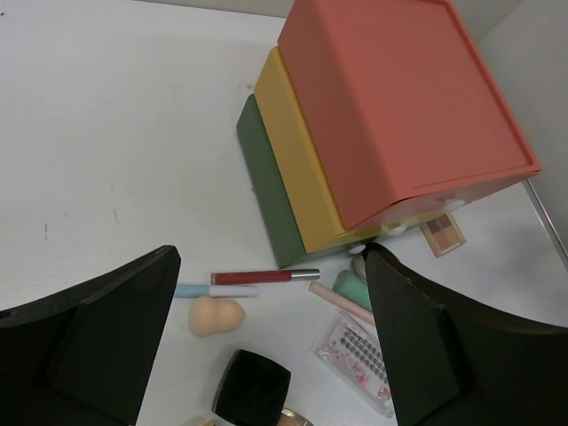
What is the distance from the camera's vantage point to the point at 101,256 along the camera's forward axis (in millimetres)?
350

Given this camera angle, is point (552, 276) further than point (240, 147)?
Yes

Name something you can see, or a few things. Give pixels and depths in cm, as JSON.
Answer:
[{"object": "sponge", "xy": [214, 315], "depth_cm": 33.8}, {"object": "red pencil", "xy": [264, 277], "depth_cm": 40.0}, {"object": "compact", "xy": [252, 388], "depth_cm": 34.2}]

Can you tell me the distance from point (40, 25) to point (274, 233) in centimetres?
37.6

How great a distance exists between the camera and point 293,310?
0.409 meters

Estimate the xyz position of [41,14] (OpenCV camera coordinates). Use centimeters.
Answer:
(-29.5, -24.5, 41.9)

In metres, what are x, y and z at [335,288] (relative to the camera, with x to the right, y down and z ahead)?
(0.063, 0.090, 0.433)

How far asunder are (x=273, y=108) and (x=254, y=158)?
0.270 ft

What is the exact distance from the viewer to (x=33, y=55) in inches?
15.64

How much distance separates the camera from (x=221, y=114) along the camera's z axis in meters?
0.468

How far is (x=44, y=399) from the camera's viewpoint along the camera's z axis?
0.231 feet

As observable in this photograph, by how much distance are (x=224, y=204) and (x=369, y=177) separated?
0.217m

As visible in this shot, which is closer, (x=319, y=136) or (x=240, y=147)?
(x=319, y=136)

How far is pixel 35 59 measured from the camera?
0.397m

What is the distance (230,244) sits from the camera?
16.05 inches

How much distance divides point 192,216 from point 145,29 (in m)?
0.276

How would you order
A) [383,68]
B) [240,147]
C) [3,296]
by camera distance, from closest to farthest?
[383,68] → [3,296] → [240,147]

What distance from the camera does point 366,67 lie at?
0.272m
